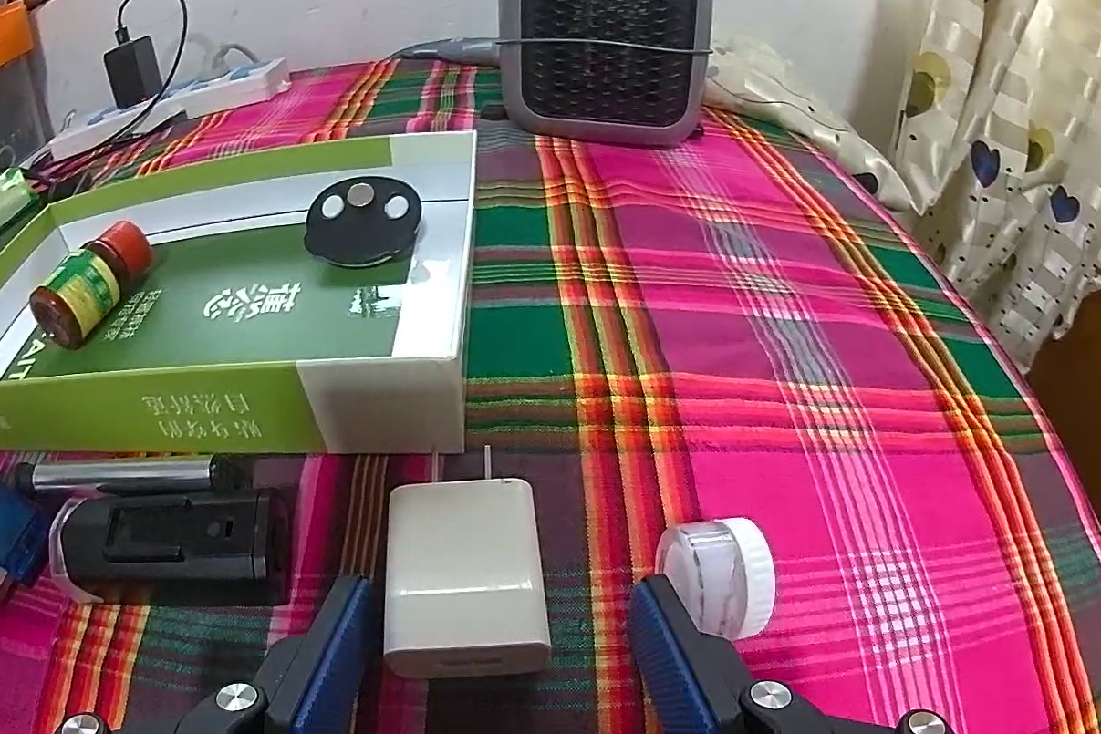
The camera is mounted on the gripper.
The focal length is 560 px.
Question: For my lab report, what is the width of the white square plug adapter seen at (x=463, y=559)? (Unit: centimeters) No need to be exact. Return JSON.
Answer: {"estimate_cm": 3}

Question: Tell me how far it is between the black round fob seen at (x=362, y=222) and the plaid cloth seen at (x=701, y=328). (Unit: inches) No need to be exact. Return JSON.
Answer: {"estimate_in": 5}

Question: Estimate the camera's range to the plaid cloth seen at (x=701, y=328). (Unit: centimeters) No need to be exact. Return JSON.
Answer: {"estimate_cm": 18}

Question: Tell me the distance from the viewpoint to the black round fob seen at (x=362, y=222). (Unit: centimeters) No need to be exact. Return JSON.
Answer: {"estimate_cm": 20}

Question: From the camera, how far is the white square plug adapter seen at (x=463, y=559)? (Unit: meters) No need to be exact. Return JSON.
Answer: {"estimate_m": 0.11}

